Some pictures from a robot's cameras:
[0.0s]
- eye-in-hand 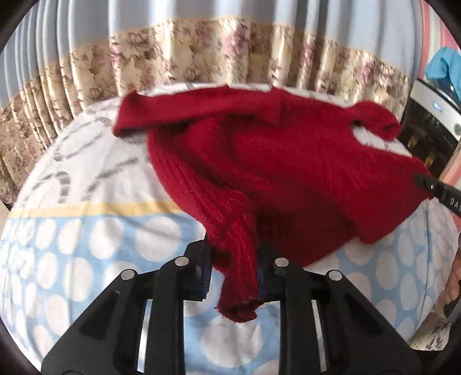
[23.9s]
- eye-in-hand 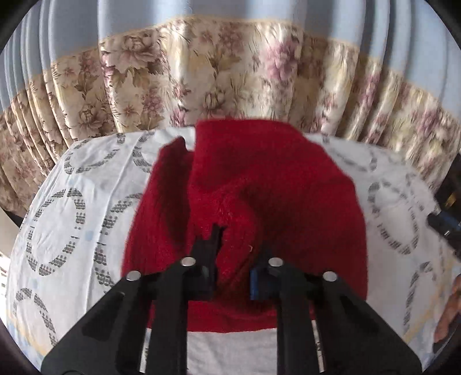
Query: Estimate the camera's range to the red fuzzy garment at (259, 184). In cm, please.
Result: 14.4 cm
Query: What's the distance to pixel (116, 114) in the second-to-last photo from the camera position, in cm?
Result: 34.8 cm
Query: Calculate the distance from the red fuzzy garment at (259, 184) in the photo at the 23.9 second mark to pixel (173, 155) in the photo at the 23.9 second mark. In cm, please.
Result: 12.6 cm
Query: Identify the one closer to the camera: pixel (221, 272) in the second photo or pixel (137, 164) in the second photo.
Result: pixel (221, 272) in the second photo
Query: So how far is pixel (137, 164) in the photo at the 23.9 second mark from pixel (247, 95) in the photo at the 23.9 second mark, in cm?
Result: 34.6 cm
